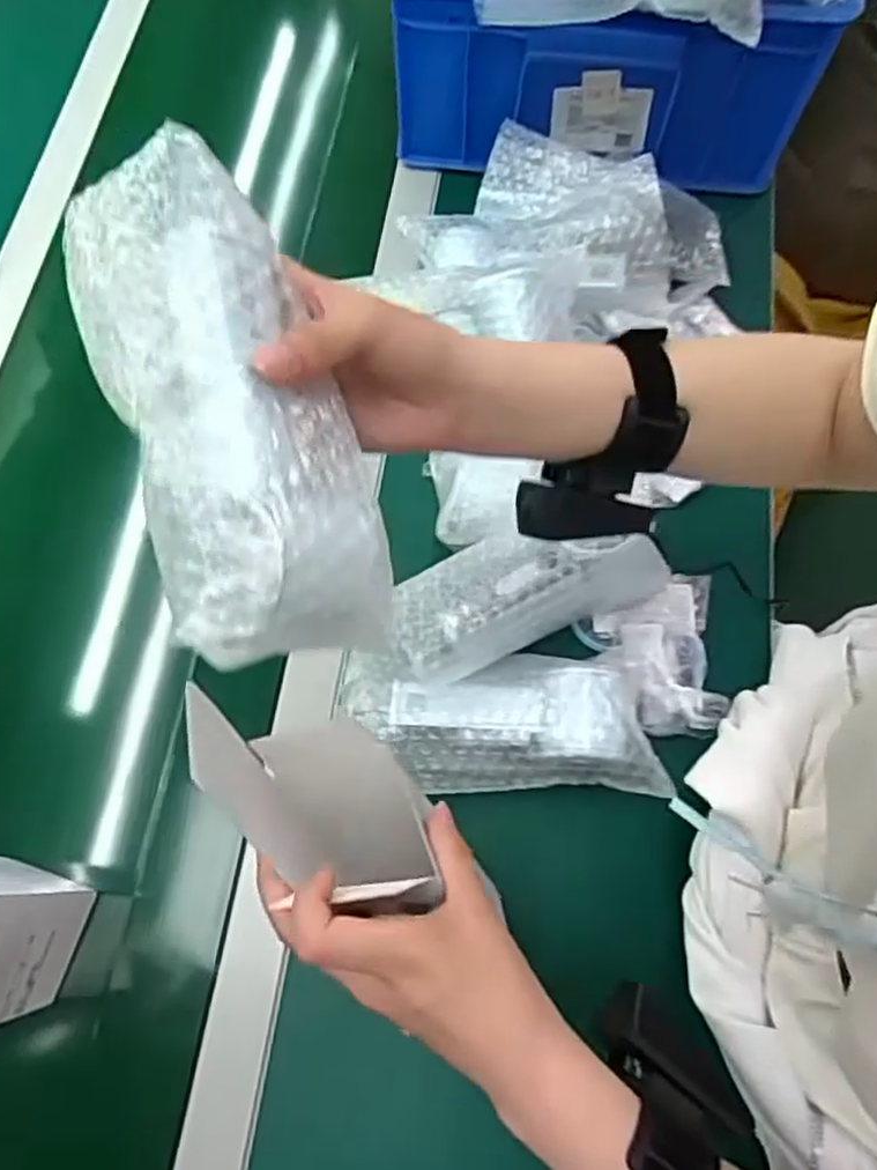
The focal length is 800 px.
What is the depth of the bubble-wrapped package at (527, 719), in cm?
51.1
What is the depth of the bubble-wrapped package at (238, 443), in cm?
29.0
